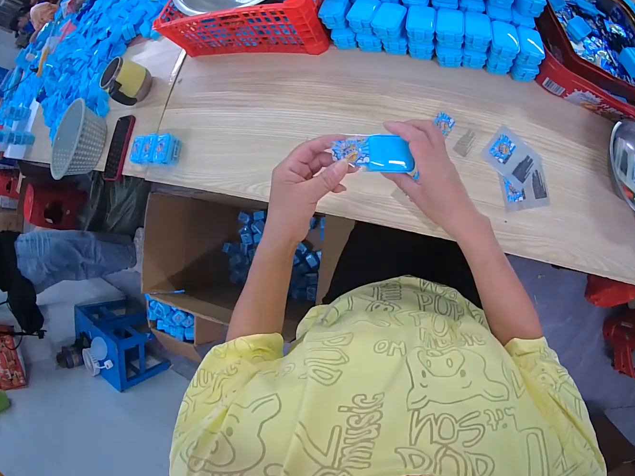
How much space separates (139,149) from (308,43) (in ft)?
1.33

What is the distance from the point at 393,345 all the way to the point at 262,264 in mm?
175

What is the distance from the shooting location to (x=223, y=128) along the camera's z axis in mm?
504

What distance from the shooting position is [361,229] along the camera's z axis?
1.786ft

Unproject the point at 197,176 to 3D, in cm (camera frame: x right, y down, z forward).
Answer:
(-22.8, -11.5, 51.6)

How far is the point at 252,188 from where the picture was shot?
0.48 m

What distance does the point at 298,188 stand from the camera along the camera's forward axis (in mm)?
311

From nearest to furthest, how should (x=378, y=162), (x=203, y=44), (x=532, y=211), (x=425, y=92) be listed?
(x=378, y=162) → (x=532, y=211) → (x=425, y=92) → (x=203, y=44)

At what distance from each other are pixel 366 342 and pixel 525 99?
444 millimetres

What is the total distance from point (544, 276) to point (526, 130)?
3.032 feet

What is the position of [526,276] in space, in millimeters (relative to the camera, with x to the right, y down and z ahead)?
(859, 163, 982)

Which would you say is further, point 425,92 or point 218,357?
point 425,92

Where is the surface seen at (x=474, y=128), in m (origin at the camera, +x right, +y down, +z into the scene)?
(0.237, -0.167, 0.379)

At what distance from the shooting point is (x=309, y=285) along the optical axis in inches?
44.57

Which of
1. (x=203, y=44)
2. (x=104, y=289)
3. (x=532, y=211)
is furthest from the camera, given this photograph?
(x=104, y=289)

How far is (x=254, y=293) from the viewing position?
362 millimetres

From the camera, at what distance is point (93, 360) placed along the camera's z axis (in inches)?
43.00

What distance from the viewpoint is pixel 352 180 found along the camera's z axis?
430 mm

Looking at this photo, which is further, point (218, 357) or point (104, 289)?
point (104, 289)

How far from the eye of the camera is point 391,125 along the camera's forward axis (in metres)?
0.29

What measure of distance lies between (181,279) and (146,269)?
0.18m

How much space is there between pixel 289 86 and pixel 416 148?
31.0 centimetres
